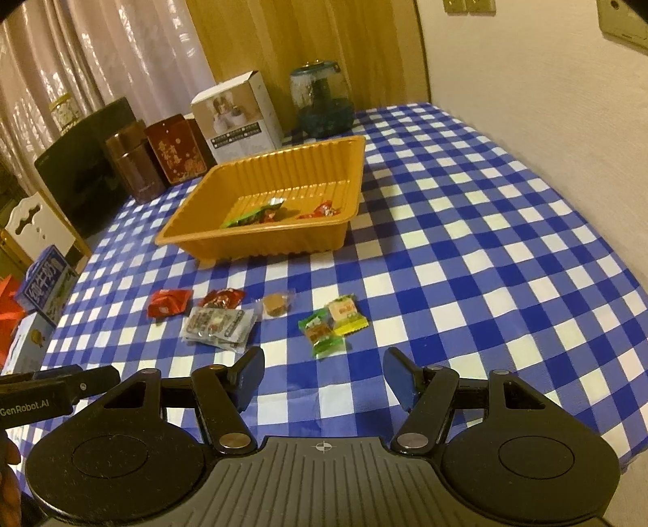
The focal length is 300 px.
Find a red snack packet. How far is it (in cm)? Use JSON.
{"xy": [167, 303], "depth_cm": 34.6}
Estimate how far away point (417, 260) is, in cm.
31.7
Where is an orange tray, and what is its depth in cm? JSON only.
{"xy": [311, 174], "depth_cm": 46.7}
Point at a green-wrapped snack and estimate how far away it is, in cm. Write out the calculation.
Pixel: (316, 328)
Endpoints: (311, 315), (331, 351)
Span in pixels = √((331 - 311)² + (351 - 315)²) = 41 px
Physical span ≈ 3.8 cm
Distance = focal length · physical span / span in pixels = 300 · 3.8 / 41 = 27.8 cm
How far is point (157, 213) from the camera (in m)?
0.58
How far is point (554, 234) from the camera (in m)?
0.29
